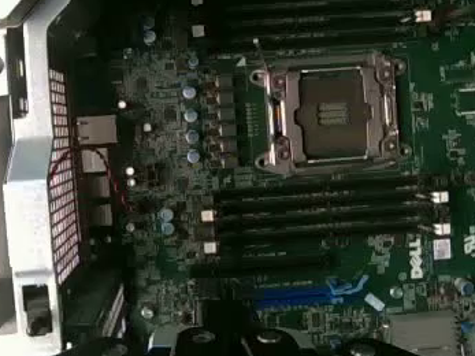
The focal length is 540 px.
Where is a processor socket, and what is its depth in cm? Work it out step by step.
Pixel: (330, 104)
Opposite edges: (267, 118), (395, 109)
Apparent size = √((395 − 267)² + (118 − 109)²) = 128 px
Real size ≈ 8.4 cm
Depth = focal length × real size ÷ apparent size = 540 × 8.4 ÷ 128 = 35.4 cm
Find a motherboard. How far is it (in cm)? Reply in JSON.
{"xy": [330, 159], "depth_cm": 35.2}
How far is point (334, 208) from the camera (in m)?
0.354
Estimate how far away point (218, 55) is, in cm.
35.3
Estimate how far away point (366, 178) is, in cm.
35.5
